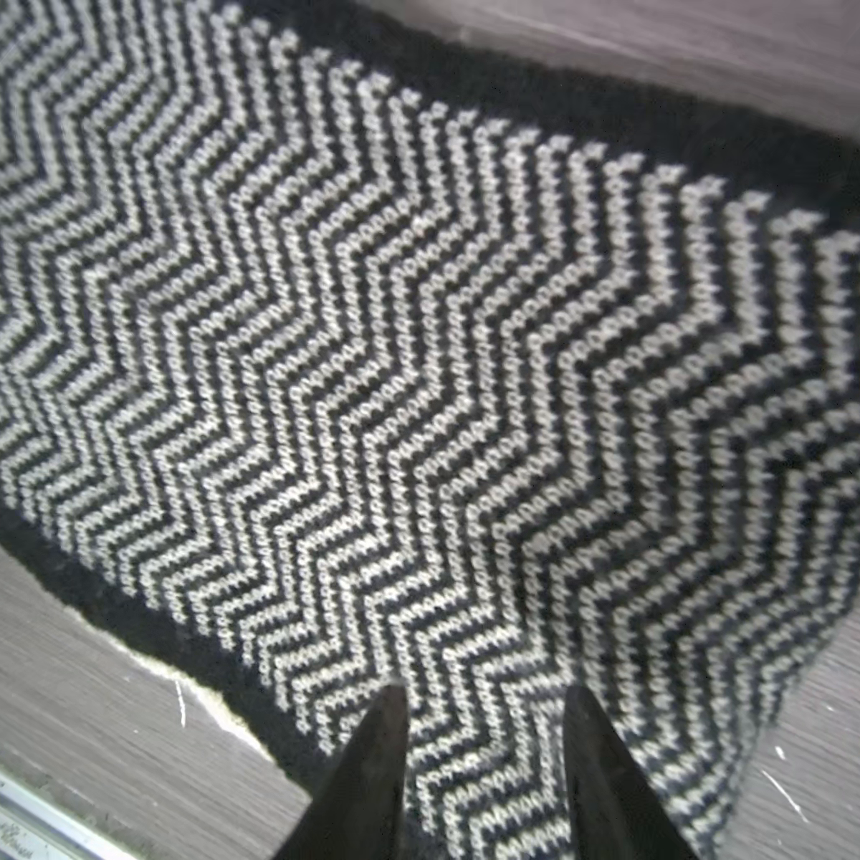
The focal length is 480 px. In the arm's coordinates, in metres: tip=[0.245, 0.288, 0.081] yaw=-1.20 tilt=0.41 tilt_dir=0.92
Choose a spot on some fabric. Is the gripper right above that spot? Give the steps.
Fabric: pixel (459, 371)
Spot straight below the gripper: (541, 599)
Error right in the image ~ -0.021 m
Error up in the image ~ 0.061 m
Image right, in the arm's axes = (cos(yaw), sin(yaw)) = (cos(-1.20), sin(-1.20)) = (0.362, -0.932)
Image up, in the arm's axes = (-sin(yaw), cos(yaw)) = (0.932, 0.362)
Move = error right * image right + error up * image up = -0.021 * (0.362, -0.932) + 0.061 * (0.932, 0.362) = (0.049, 0.042) m
Target = tip + move = (0.245, 0.288) + (0.049, 0.042) = (0.294, 0.330) m
Distance to move = sqrt(0.049**2 + 0.042**2) = 0.065 m
Lined up (within 0.02 m)? 0.065 >= 0.02, so no
